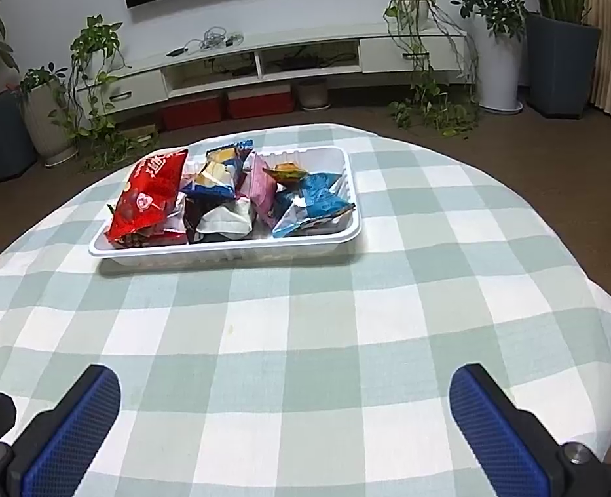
Locate the snack-filled white tray with one point.
Answer: (216, 253)
Pixel (211, 488) closer than pixel (159, 379)? Return a boolean.
Answer: true
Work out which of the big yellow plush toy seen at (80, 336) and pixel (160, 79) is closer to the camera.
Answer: There isn't a big yellow plush toy in this view.
Need the farther of the checked tablecloth seen at (282, 361) and pixel (51, 240) from the camera.
Answer: pixel (51, 240)
